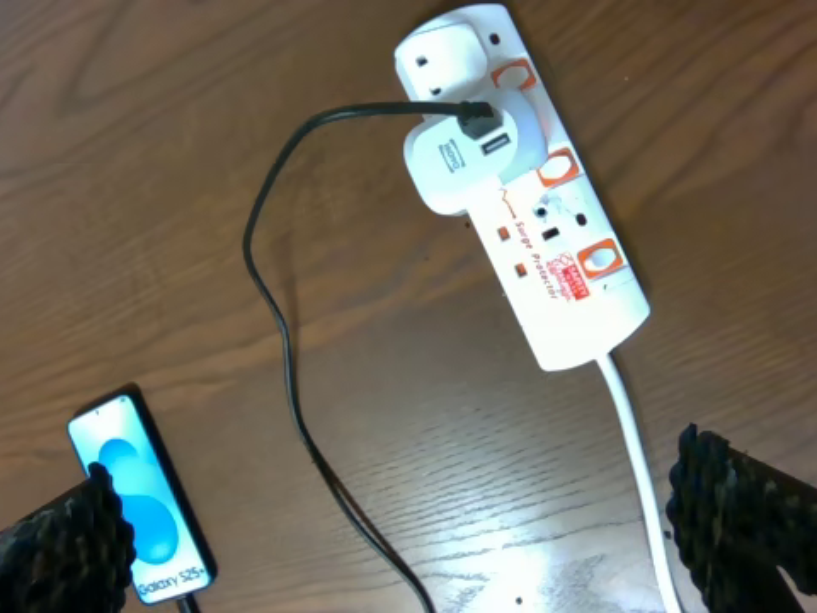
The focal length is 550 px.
> State the up/down offset of the white adapter block at [518, 188] from the gripper's pointing line in the gripper's own frame. Give it in cm. Positive means up.
+0.4
> Compute the distance along the gripper's forward axis from the finger tips to the white adapter block at [518, 188]. Give it in cm.
22.6
> How far should you strafe to line up with the phone? Give it in cm. Count right as positive.
-20.9
> Before grasping the white adapter block at [518, 188], does the gripper need to go left?
No
> how far till the fingertips are even with the phone
Give it in cm.
27.0
